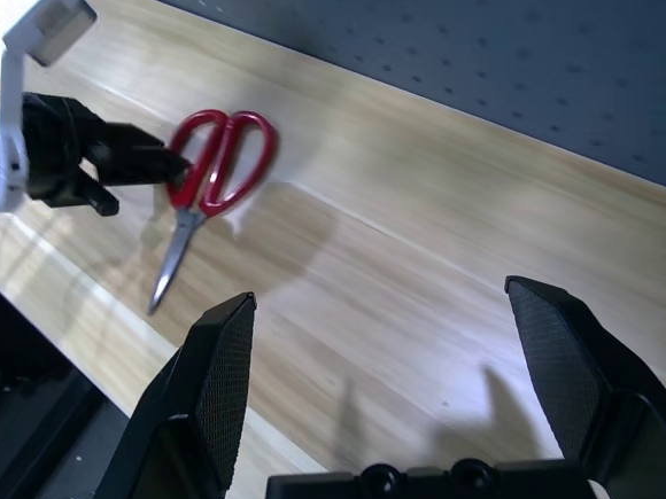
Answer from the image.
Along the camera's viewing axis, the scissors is 33.8 centimeters out.
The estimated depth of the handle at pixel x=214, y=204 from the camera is 32.2 centimeters.
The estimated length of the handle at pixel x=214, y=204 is 7.5 centimeters.
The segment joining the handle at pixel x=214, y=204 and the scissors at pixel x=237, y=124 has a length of 6.6 centimeters.
